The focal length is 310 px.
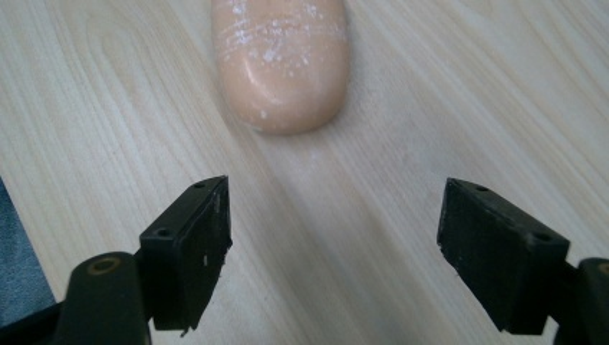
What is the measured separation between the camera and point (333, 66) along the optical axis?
4.83 inches

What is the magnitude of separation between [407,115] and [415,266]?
6.7cm

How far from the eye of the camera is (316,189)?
139 mm

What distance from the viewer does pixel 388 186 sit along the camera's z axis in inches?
5.41

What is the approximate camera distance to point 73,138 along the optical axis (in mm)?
147

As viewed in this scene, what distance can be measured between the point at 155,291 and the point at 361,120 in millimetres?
108

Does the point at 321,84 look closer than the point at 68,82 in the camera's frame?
Yes

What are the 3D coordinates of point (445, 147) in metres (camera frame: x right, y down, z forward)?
(0.063, -0.011, 0.139)

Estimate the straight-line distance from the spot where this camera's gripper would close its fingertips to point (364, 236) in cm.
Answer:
3.5

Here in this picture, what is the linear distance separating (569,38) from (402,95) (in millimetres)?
84

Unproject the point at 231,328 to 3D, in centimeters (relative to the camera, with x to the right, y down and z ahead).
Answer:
(-3.0, 6.5, 13.0)

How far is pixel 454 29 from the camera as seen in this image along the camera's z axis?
149 millimetres

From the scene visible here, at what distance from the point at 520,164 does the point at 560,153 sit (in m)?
0.019

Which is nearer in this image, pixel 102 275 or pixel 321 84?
pixel 102 275

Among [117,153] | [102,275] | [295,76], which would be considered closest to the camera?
[102,275]

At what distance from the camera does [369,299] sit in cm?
13.0

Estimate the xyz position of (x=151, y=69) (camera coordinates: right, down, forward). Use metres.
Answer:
(-0.074, -0.050, 0.152)

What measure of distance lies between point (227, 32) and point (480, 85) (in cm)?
11.5

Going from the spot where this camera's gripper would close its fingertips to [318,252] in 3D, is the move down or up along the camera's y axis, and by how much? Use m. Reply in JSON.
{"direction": "down", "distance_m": 0.028}

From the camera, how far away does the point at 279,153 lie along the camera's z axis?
14.2 centimetres

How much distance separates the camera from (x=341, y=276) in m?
0.132

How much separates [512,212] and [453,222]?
18mm

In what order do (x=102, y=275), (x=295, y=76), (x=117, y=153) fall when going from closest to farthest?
(x=102, y=275)
(x=295, y=76)
(x=117, y=153)

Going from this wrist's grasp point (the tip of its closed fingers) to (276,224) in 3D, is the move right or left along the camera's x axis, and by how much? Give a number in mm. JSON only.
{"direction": "left", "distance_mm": 21}

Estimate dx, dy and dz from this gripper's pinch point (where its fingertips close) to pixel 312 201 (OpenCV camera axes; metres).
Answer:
(-0.005, 0.007, 0.025)

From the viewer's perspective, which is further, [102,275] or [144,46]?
[144,46]

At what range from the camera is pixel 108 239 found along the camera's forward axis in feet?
0.454
